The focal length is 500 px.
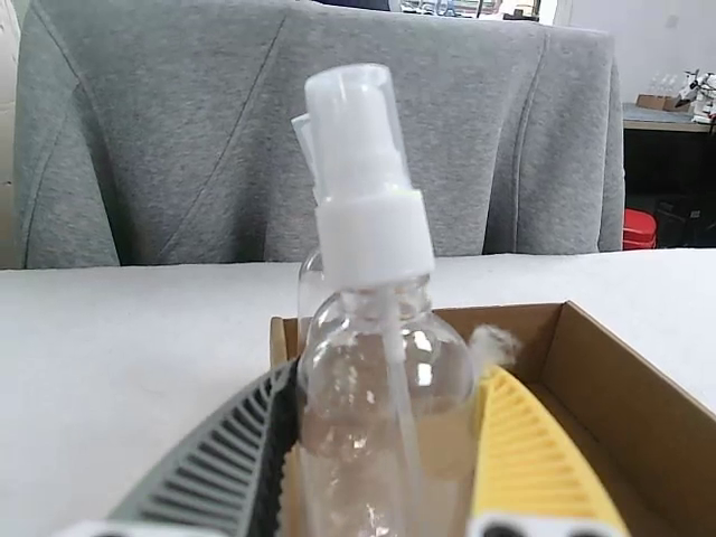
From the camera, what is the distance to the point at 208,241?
45.1cm

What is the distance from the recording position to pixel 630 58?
6.898 feet

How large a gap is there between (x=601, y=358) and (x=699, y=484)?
6.6 cm

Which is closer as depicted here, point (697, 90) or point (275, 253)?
point (275, 253)

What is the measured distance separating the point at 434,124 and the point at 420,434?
34.8cm

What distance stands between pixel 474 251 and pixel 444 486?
38.7 centimetres

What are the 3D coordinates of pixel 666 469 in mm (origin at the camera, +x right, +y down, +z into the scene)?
(127, 82, 208)

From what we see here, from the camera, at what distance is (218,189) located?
16.85 inches

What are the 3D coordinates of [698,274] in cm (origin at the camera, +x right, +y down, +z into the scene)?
(30.2, 0.4, 45.1)

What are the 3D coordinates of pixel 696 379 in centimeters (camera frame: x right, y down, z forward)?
(20.7, 6.7, 31.1)

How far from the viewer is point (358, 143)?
94 millimetres

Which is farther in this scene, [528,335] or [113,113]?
[113,113]

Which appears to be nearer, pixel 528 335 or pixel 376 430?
pixel 376 430

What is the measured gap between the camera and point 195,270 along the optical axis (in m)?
0.42

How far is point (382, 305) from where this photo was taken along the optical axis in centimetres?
9.9

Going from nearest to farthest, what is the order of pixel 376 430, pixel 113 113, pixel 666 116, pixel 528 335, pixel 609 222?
pixel 376 430, pixel 528 335, pixel 113 113, pixel 609 222, pixel 666 116

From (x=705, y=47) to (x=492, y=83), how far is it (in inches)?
90.53

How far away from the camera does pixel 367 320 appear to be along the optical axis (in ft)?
0.33

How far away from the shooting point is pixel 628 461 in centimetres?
22.9

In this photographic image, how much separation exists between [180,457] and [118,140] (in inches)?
15.19

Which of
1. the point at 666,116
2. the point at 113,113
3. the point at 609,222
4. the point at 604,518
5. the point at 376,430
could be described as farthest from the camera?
the point at 666,116

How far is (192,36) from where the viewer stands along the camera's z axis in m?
0.36

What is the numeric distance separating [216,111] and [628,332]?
0.35 meters
